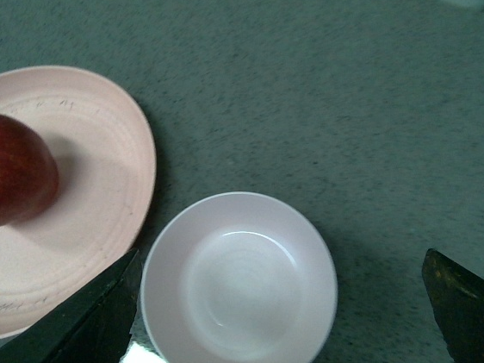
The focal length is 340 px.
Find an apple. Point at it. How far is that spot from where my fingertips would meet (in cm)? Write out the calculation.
Where the fingertips would meet: pixel (274, 258), depth: about 10.0 cm
Apple: pixel (15, 168), depth: about 23.2 cm
Ahead = object depth - fingertip depth = 23.2 - 10.0 = 13.2 cm
Right of the fingertips: about -16.7 cm
Down from the fingertips: about -3.1 cm
Distance = sqrt(ahead^2 + right^2 + down^2) = sqrt(13.2^2 + (-16.7)^2 + (-3.1)^2) = 21.5 cm
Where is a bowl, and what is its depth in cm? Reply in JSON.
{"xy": [238, 289], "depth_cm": 25.4}
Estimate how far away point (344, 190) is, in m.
0.288
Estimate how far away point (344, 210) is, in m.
0.280
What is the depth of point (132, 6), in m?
0.393
